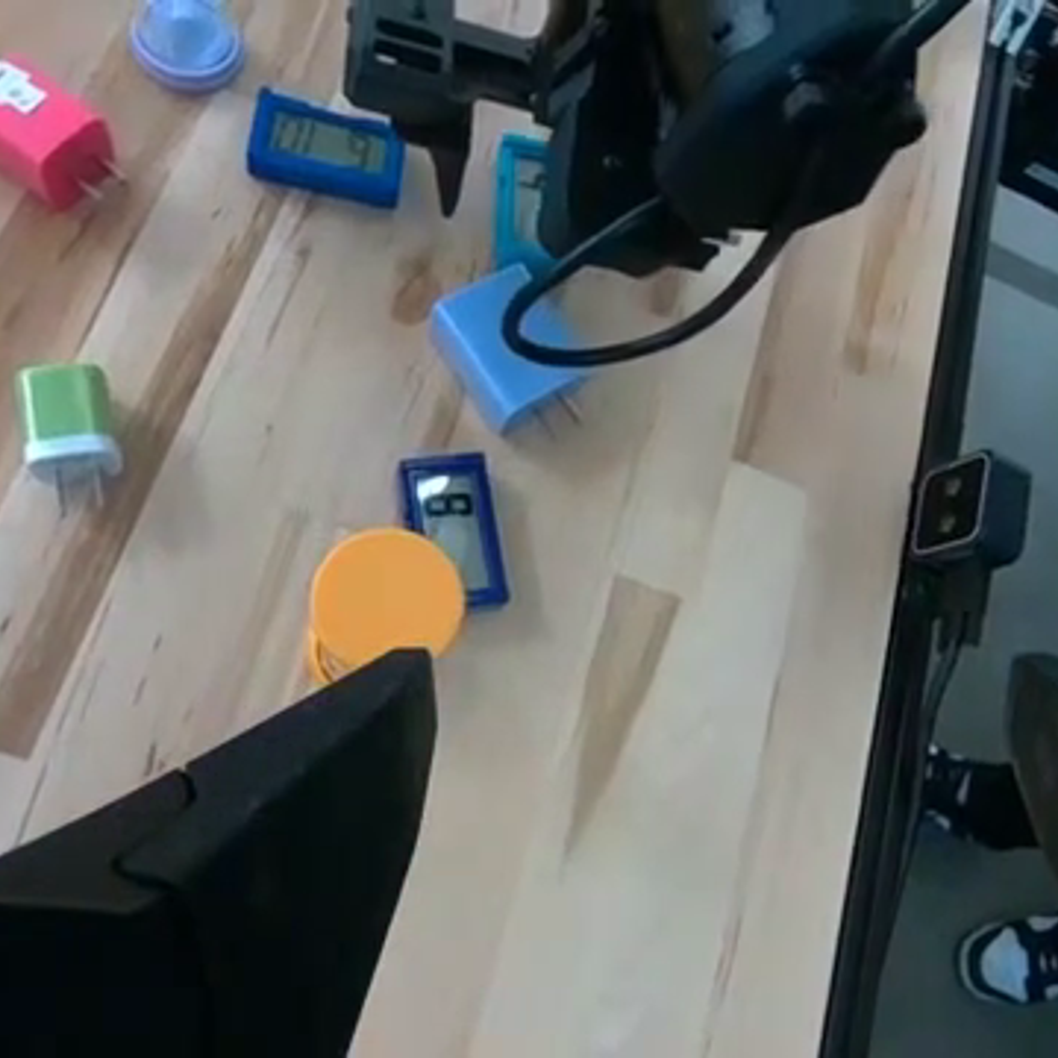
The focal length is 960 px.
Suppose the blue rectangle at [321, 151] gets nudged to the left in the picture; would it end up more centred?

No

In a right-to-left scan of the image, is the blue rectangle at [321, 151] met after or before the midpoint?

After

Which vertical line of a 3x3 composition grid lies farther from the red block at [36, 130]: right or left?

Right

